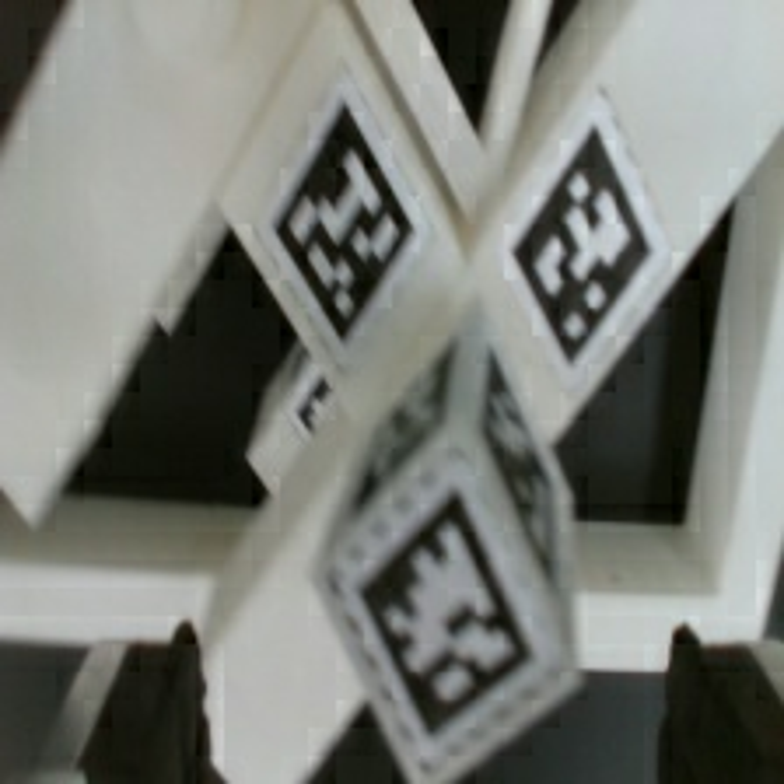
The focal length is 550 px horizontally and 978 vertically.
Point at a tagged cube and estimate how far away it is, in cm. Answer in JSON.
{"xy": [446, 568], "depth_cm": 8.7}
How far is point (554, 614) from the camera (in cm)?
8.7
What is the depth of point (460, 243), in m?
0.116
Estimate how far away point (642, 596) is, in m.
0.219
